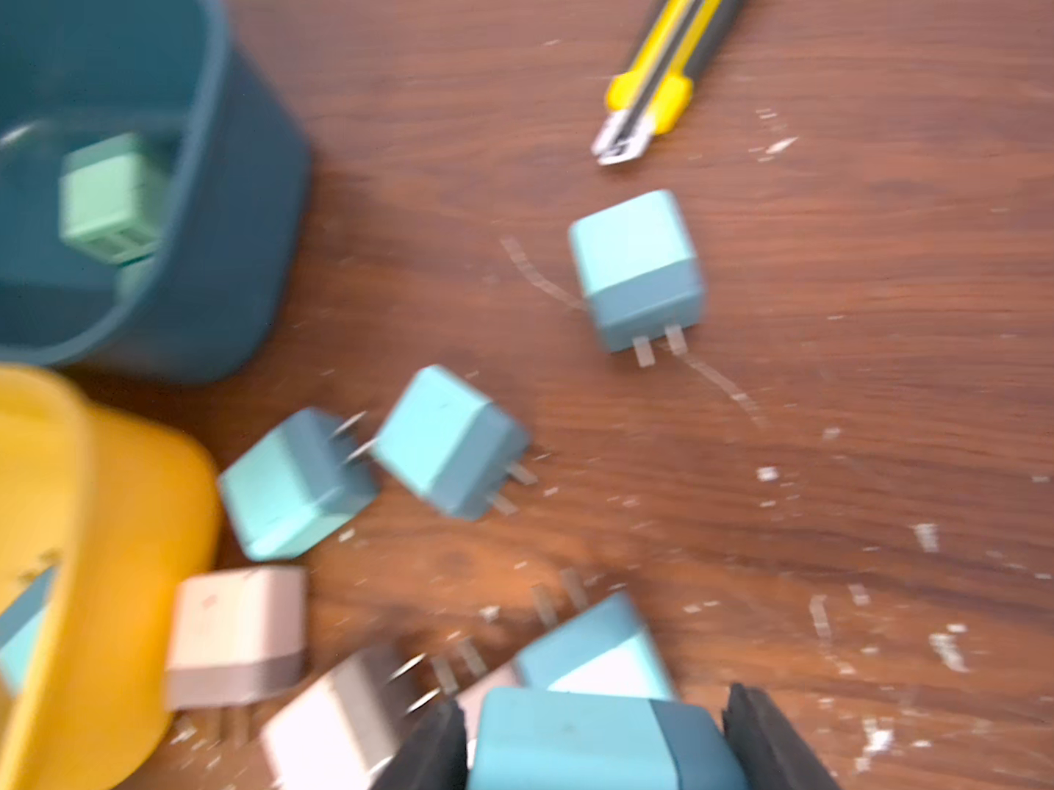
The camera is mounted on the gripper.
For a person facing the camera, which one is on their left, the teal-blue plug at (633, 252) or the teal plug at (447, 442)? -> the teal-blue plug
Would you be wrong to say the yellow tub at (1, 472) is in neither the centre nor the left of the picture? -> yes
